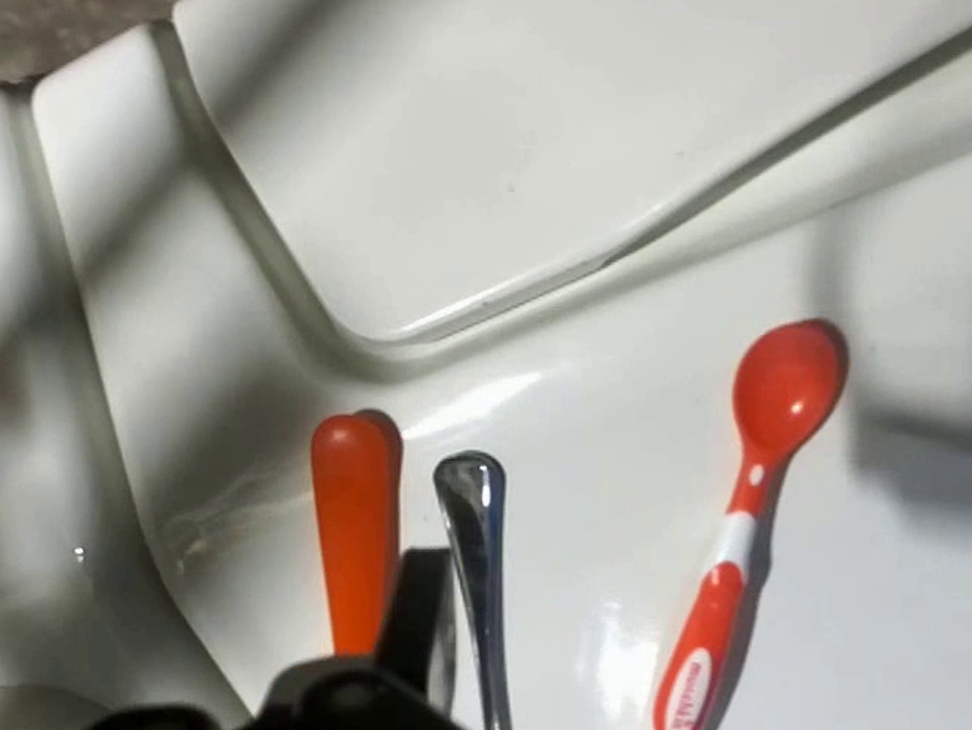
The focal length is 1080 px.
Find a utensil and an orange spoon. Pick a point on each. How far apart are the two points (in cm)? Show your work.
Utensil: at (792, 372), depth ≈ 28.3 cm
Orange spoon: at (357, 439), depth ≈ 31.1 cm
Offset in the image plane ≈ 12.0 cm
Depth offset = 31.1 − 28.3 = 2.8 cm
Straight-line distance = √(offset in the image plane² + depth offset²) = √(12.0² + 2.8²) = 12.3 cm
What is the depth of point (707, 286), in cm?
28.6
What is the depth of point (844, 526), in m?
0.302
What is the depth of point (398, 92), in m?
0.313
